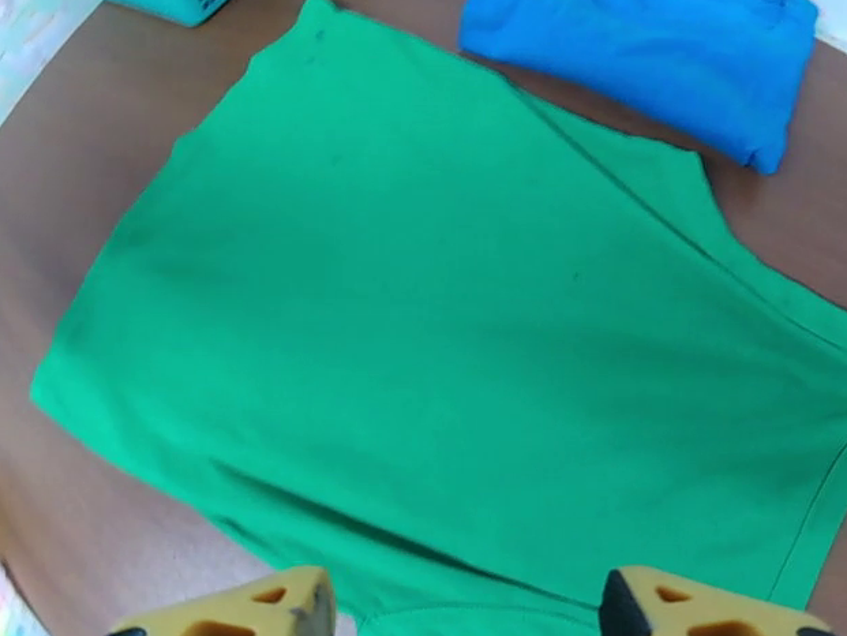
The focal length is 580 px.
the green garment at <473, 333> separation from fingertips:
22.1 cm
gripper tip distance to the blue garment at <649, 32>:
35.3 cm
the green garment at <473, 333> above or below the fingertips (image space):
above
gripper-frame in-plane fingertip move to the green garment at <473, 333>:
0.7 cm left; 7.5 cm down
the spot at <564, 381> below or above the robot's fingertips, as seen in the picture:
above
